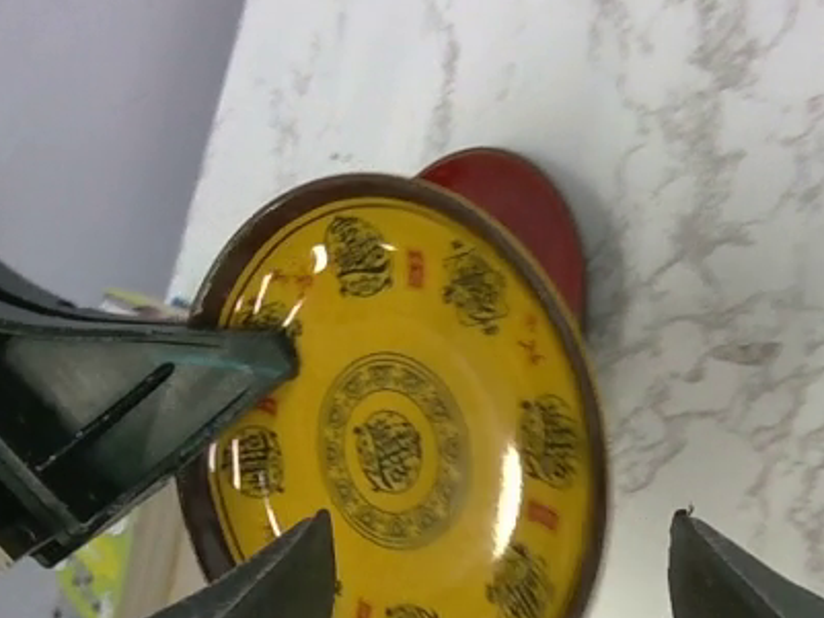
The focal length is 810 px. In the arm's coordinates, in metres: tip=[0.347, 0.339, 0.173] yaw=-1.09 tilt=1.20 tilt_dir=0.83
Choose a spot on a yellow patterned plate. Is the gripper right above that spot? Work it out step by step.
Yellow patterned plate: at (436, 421)
Where the gripper would land: (614, 543)
Error right in the image: about -0.055 m
Error up in the image: about 0.034 m
Image right, in the arm's axes = (cos(yaw), sin(yaw)) = (cos(-1.09), sin(-1.09)) = (0.462, -0.887)
Image up, in the arm's axes = (-sin(yaw), cos(yaw)) = (0.887, 0.462)
Move = error right * image right + error up * image up = -0.055 * (0.462, -0.887) + 0.034 * (0.887, 0.462) = (0.005, 0.064) m
Target = tip + move = (0.347, 0.339) + (0.005, 0.064) = (0.352, 0.403) m
Distance to move = sqrt(0.005^2 + 0.064^2) = 0.064 m
Lined up (within 0.02 m)? 0.064 >= 0.02, so no
